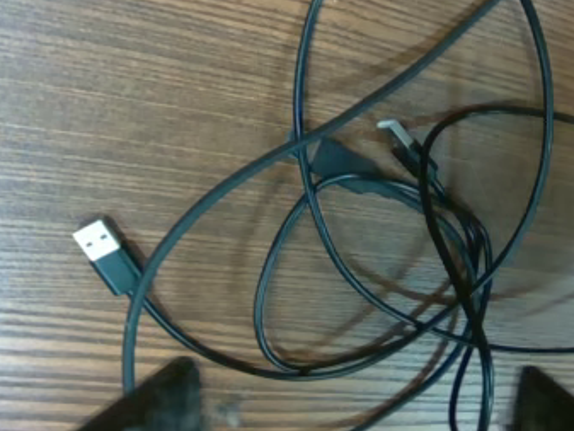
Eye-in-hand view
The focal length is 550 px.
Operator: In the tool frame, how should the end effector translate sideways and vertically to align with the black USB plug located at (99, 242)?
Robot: left by 9.8 centimeters; down by 3.4 centimeters
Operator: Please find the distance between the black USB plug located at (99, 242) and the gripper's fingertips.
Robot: 14.7 centimeters
